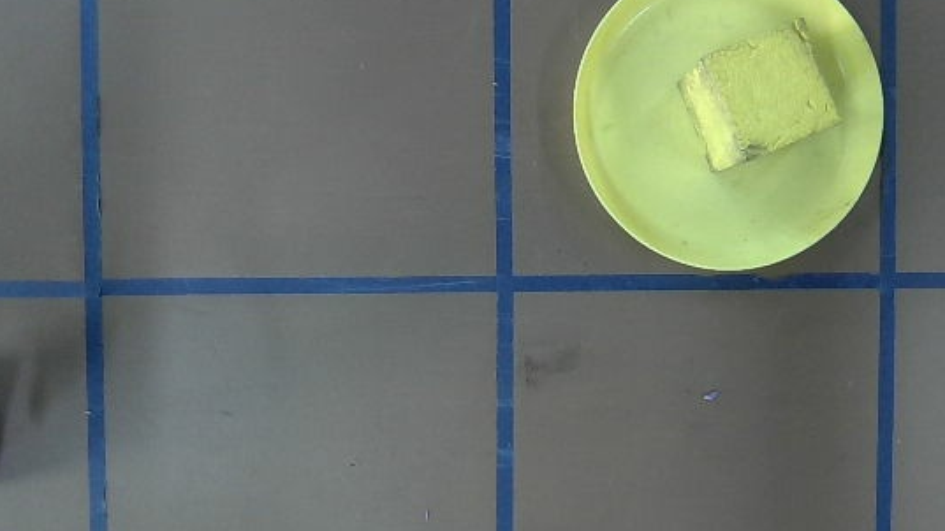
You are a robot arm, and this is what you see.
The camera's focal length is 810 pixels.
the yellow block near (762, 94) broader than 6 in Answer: no
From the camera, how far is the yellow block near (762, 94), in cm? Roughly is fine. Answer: Looks like 43 cm.
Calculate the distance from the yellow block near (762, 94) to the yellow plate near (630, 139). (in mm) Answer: Just about 86 mm.
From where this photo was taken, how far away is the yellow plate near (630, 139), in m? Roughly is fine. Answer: 0.49 m or so.
